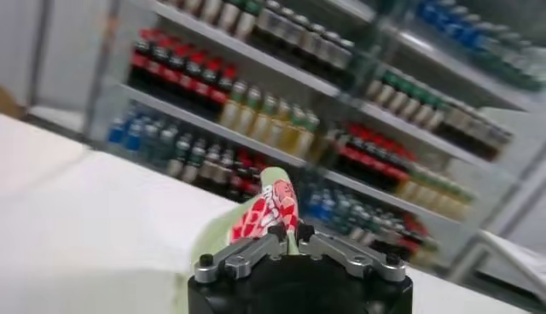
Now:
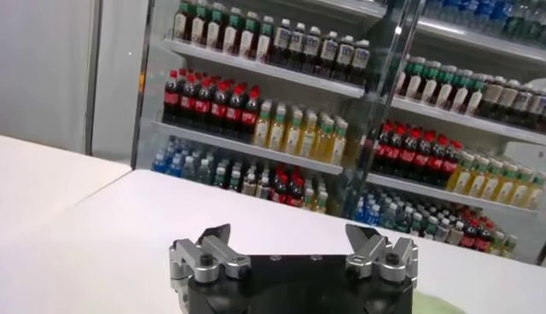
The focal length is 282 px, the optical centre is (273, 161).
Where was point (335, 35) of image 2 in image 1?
[322, 29]
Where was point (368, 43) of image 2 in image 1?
[351, 45]
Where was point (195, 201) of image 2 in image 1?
[156, 194]
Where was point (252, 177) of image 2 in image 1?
[214, 156]
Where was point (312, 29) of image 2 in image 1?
[299, 18]
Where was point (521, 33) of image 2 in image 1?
[485, 65]
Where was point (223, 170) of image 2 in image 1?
[184, 144]
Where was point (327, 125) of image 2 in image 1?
[297, 117]
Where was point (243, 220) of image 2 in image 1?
[204, 220]
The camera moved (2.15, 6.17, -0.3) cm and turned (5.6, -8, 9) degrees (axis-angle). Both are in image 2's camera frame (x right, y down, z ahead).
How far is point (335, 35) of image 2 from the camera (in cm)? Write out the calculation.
Same point in image 1: (322, 29)
Lens distortion: small
Without the rotation = (322, 29) rotated by (-5.6, 8, -9) degrees = (342, 49)
Parallax in y = 49 - 35 = 14 px
Pixels from centre = 49 - 161 = -112 px
Depth = (focal length × move down - pixels from centre × move ahead) / parallax = (282 × 6.17 - (-112) × (-0.3)) / 14 = (1739.94 - 33.6) / 14 = 1706.34 / 14 = 121.9 cm
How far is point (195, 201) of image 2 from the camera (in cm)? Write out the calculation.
Same point in image 1: (156, 194)
Lens distortion: small
Without the rotation = (156, 194) rotated by (-5.6, 8, -9) degrees = (206, 235)
Parallax in y = 235 - 201 = 34 px
Pixels from centre = 235 - 161 = 74 px
Depth = (focal length × move down - pixels from centre × move ahead) / parallax = (282 × 6.17 - 74 × (-0.3)) / 34 = (1739.94 - (-22.2)) / 34 = 1762.14 / 34 = 51.8 cm
